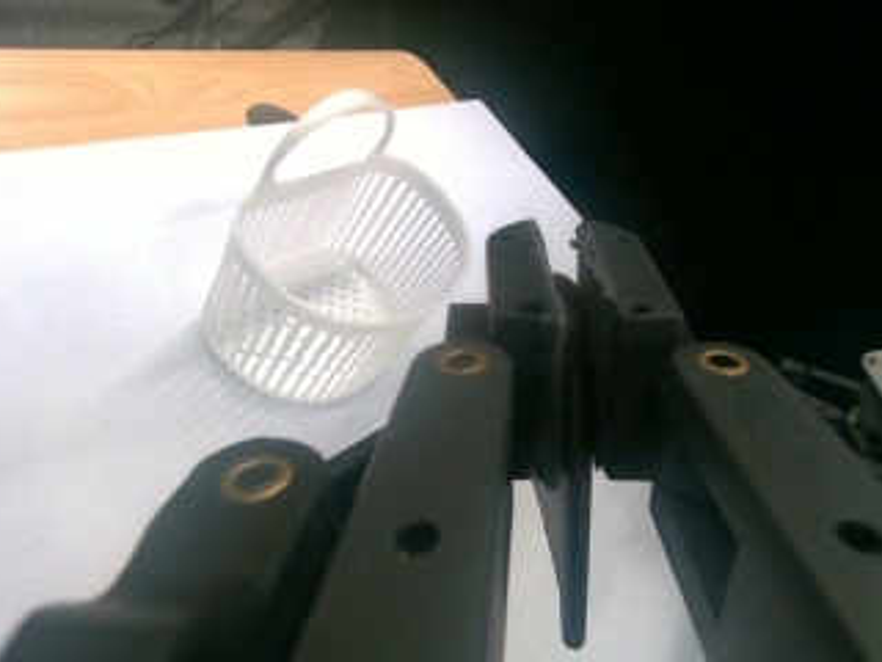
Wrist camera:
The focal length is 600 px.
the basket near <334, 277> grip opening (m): 0.097
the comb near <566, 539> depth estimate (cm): 10.5
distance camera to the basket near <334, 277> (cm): 39.7
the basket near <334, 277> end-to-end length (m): 0.154
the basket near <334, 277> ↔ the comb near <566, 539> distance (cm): 32.7
